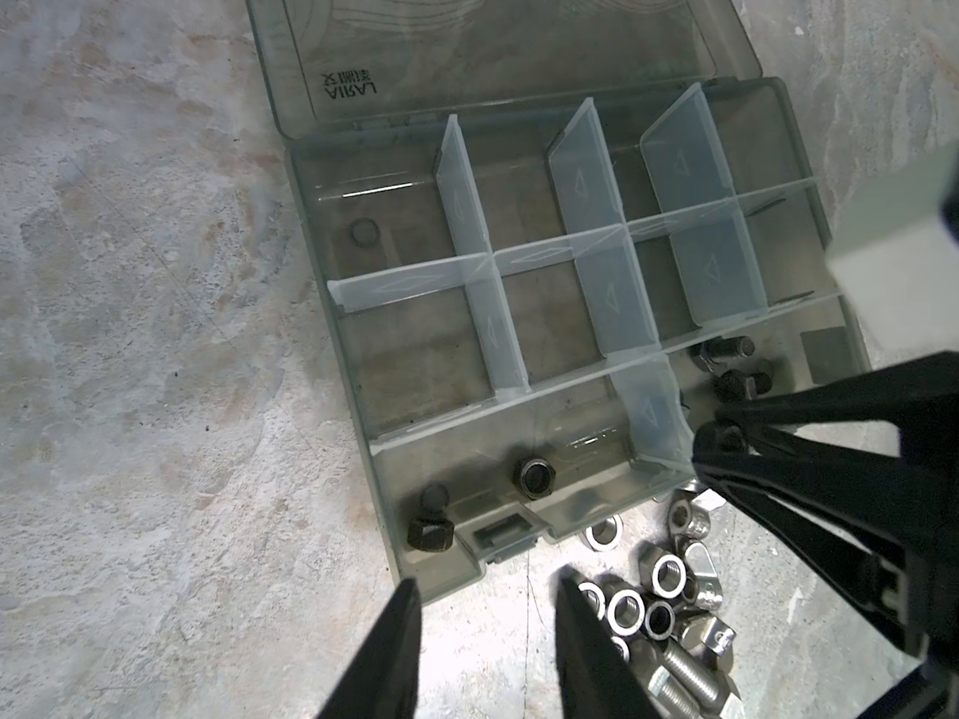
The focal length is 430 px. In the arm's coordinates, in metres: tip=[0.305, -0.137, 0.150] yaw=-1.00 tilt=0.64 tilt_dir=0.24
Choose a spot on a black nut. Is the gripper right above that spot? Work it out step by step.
Black nut: at (532, 476)
Where the gripper would land: (418, 493)
Error right in the image: about 0.062 m
Error up in the image: about 0.006 m
Image right, in the arm's axes = (cos(yaw), sin(yaw)) = (cos(-1.00), sin(-1.00)) = (0.540, -0.841)
Image up, in the arm's axes = (-sin(yaw), cos(yaw)) = (0.841, 0.540)
Move = error right * image right + error up * image up = 0.062 * (0.540, -0.841) + 0.006 * (0.841, 0.540) = (0.039, -0.049) m
Target = tip + move = (0.305, -0.137) + (0.039, -0.049) = (0.344, -0.186) m
Length of the move = sqrt(0.039^2 + (-0.049)^2) = 0.063 m
Lined up (within 0.02 m)? 0.063 >= 0.02, so no
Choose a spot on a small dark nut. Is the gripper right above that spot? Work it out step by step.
Small dark nut: at (430, 532)
Where the gripper would land: (418, 493)
Error right in the image: about 0.004 m
Error up in the image: about -0.014 m
Image right, in the arm's axes = (cos(yaw), sin(yaw)) = (cos(-1.00), sin(-1.00)) = (0.540, -0.841)
Image up, in the arm's axes = (-sin(yaw), cos(yaw)) = (0.841, 0.540)
Move = error right * image right + error up * image up = 0.004 * (0.540, -0.841) + (-0.014) * (0.841, 0.540) = (-0.010, -0.011) m
Target = tip + move = (0.305, -0.137) + (-0.010, -0.011) = (0.295, -0.148) m
Length of the move = sqrt((-0.010)^2 + (-0.011)^2) = 0.015 m
Lined up (within 0.02 m)? 0.015 < 0.02, so yes
